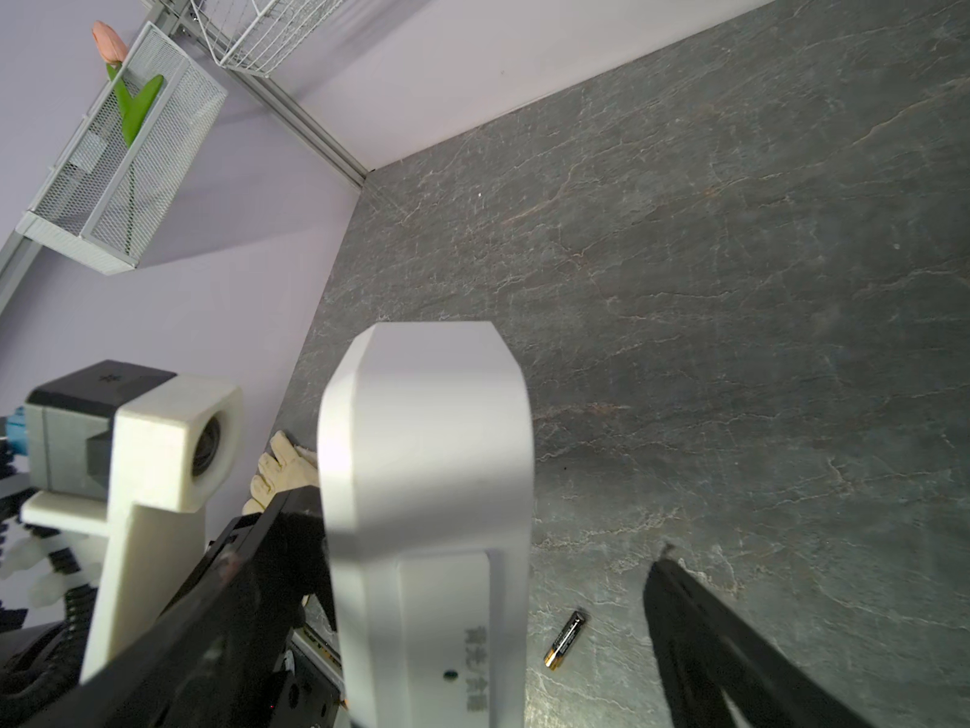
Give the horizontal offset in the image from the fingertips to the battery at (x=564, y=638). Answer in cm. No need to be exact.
right 9 centimeters
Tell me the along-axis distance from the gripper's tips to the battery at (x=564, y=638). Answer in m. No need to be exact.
around 0.13 meters
